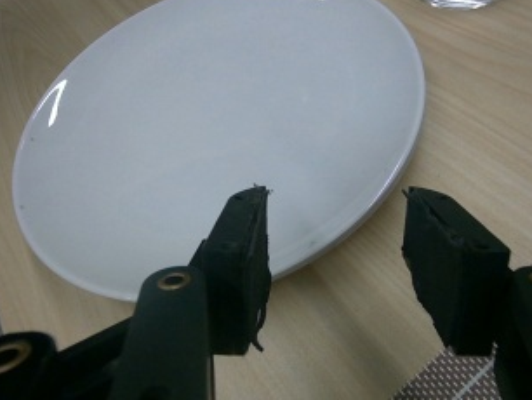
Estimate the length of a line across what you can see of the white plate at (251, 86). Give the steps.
Physical size ≈ 19.3 cm
Opposite edges: (14, 167), (422, 101)
Apparent size = √((422 - 14)² + (167 - 101)²) = 413 px
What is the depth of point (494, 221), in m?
0.15
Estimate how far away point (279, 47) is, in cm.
22.0
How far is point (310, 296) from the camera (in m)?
0.15
